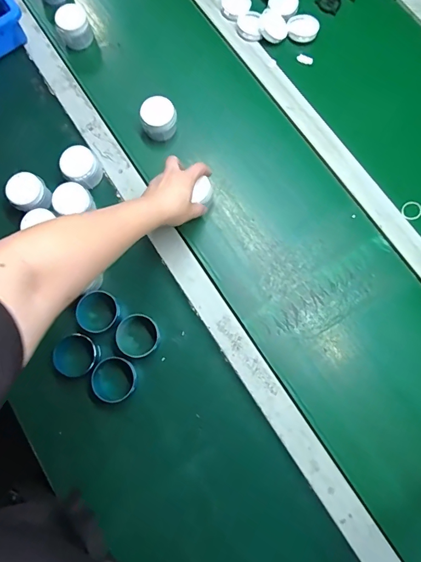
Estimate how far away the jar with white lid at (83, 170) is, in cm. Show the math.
Edges: (66, 148), (96, 186)
Actual size ≈ 8.8 cm
Size in the image = √((96 - 66)² + (186 - 148)²) = 48 px
Focal length ≈ 380 px
Depth = focal length × actual size / size in the image = 380 × 8.8 / 48 = 69.7 cm
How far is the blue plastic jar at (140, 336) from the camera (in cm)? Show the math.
Edges: (114, 336), (160, 336)
Actual size ≈ 7.7 cm
Size in the image = 160 - 114 = 46 px
Depth = focal length × actual size / size in the image = 380 × 7.7 / 46 = 63.6 cm
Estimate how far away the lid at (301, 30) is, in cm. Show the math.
Edges: (287, 27), (319, 27)
Actual size ≈ 6.6 cm
Size in the image = 319 - 287 = 32 px
Depth = focal length × actual size / size in the image = 380 × 6.6 / 32 = 78.4 cm
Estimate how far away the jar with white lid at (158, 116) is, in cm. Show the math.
Edges: (158, 95), (158, 142)
Actual size ≈ 8.7 cm
Size in the image = 142 - 95 = 47 px
Depth = focal length × actual size / size in the image = 380 × 8.7 / 47 = 70.3 cm
